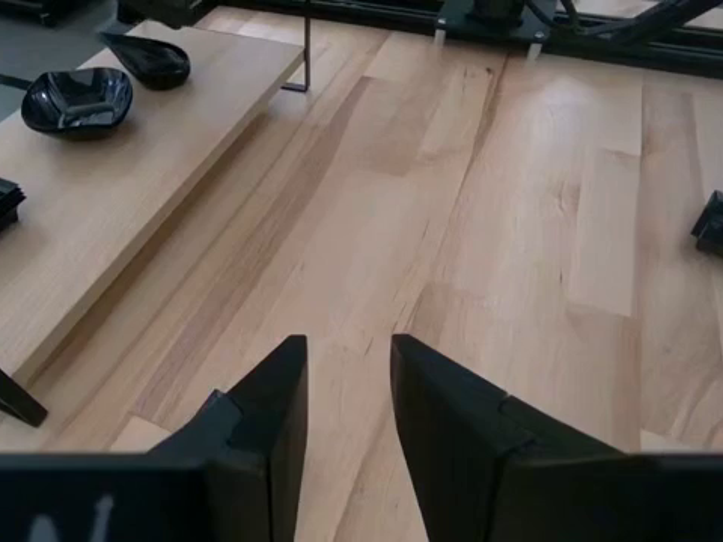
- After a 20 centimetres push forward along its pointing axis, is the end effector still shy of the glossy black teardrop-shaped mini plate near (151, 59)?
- Yes.
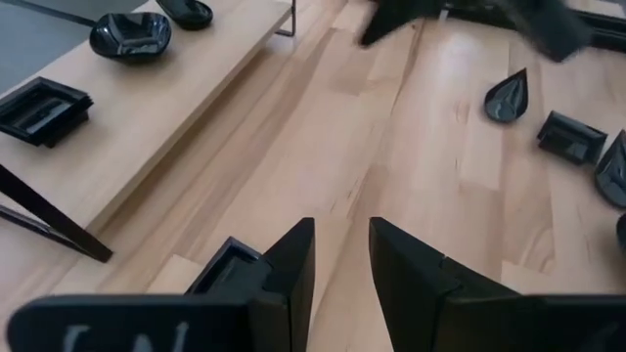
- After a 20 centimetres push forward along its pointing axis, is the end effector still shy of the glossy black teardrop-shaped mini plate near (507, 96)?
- Yes.
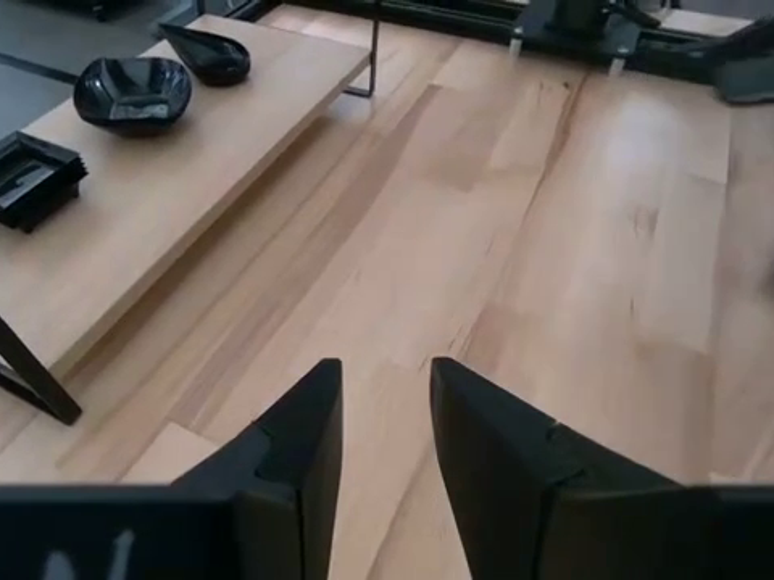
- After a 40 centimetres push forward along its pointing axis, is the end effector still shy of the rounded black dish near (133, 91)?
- No.
